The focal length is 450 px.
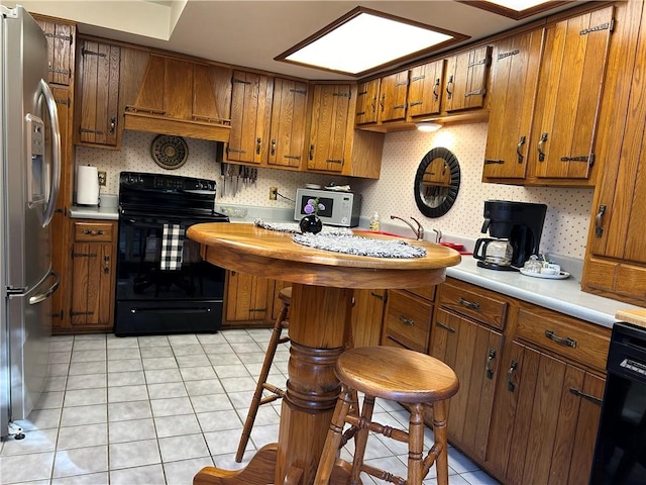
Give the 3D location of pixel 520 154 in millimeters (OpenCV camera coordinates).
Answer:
(1038, -465, 2385)

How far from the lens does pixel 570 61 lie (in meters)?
2.15

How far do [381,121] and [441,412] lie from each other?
268cm

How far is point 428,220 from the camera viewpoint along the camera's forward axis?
140 inches

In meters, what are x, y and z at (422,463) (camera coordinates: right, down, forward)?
(0.28, 0.63, 1.30)

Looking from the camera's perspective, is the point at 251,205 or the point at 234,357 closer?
the point at 234,357

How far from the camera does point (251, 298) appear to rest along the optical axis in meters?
3.91

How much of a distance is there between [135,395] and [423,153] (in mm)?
2665

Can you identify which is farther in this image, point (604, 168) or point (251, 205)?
point (251, 205)

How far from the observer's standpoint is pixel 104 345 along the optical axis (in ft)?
10.8

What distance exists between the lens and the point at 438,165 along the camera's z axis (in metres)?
3.43

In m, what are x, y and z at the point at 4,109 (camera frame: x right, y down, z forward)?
(-1.32, -0.55, 1.88)

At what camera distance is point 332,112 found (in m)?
4.04

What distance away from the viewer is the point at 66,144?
124 inches

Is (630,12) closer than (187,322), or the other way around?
(630,12)

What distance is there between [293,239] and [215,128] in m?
2.53

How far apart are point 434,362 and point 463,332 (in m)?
0.84

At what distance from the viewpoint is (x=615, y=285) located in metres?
1.92

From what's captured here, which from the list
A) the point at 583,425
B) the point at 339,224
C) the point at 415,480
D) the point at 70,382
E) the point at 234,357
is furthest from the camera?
the point at 339,224

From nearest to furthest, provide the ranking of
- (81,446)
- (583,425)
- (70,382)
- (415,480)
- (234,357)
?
(415,480) < (583,425) < (81,446) < (70,382) < (234,357)

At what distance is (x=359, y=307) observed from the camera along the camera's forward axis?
128 inches

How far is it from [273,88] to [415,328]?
2.53 metres

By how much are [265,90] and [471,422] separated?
3113 mm
